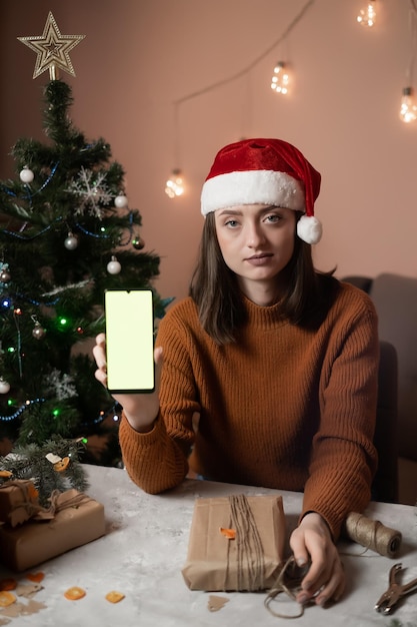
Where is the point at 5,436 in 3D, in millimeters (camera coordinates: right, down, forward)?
(-623, 376, 2045)

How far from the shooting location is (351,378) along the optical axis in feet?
4.37

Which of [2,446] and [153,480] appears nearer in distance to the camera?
[153,480]

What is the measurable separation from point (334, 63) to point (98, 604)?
7.51 feet

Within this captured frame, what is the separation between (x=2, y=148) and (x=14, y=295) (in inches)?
61.3

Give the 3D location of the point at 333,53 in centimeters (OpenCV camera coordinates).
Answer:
(49, -101, 259)

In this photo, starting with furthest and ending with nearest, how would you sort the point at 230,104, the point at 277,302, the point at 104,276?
the point at 230,104, the point at 104,276, the point at 277,302

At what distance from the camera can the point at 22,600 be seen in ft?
2.81

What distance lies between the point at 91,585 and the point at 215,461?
66 centimetres

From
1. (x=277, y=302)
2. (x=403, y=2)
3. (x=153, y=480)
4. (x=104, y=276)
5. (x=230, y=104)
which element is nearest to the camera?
(x=153, y=480)

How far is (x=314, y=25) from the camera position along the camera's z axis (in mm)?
2605

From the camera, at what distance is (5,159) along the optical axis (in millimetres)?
3141

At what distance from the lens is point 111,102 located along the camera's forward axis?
309 centimetres

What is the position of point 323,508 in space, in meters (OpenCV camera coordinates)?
(0.18, 0.31, 1.05)

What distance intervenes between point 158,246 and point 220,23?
1.01 meters

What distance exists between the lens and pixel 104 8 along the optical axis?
9.81 feet

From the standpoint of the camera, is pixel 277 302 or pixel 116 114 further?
pixel 116 114

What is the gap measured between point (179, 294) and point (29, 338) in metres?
1.31

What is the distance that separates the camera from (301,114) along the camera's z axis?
8.87ft

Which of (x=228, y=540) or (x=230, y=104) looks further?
(x=230, y=104)

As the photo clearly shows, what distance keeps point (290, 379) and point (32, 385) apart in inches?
33.8

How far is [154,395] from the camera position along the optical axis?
3.79 feet

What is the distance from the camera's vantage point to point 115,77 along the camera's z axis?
10.0 feet
